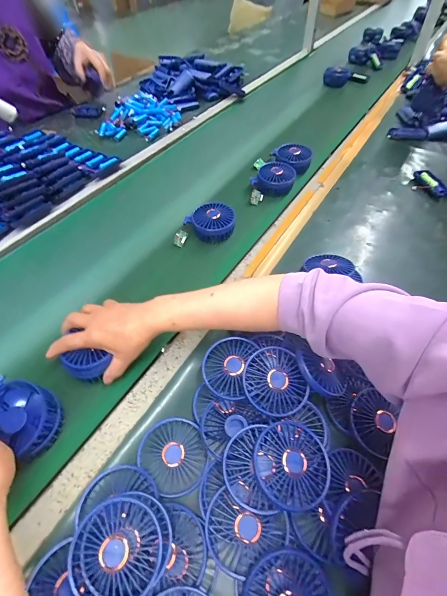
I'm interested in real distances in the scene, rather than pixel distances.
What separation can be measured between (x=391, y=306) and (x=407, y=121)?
847 millimetres

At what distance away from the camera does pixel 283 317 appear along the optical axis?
394 millimetres

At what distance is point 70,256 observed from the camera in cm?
70.3

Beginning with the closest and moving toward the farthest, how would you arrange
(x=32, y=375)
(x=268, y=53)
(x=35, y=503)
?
(x=35, y=503) → (x=32, y=375) → (x=268, y=53)

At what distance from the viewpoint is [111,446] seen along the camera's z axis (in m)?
0.390

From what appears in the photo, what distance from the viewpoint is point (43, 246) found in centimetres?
65.3

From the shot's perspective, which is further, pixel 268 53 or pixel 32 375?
pixel 268 53

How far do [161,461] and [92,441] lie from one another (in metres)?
0.094

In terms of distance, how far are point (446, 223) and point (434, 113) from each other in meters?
0.444

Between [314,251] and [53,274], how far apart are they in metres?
0.564

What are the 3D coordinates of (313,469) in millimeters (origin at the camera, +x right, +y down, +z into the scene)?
(100, 191, 344)

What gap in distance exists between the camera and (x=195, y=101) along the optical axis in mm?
938

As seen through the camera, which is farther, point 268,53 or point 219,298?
point 268,53

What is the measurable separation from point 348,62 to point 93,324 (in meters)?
1.321

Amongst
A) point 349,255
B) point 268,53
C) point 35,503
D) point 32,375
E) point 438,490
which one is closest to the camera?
point 438,490

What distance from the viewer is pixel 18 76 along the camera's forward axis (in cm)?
82.0

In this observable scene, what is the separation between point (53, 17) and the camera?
187.5cm

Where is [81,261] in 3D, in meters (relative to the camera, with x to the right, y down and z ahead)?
(-0.336, -0.086, 0.730)

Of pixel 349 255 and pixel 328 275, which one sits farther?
pixel 349 255

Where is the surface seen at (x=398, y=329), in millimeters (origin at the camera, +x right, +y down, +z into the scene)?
(154, 28, 273)

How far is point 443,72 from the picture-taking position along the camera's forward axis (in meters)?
0.741

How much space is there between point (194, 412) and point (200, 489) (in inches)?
3.49

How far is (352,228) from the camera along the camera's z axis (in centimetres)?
64.2
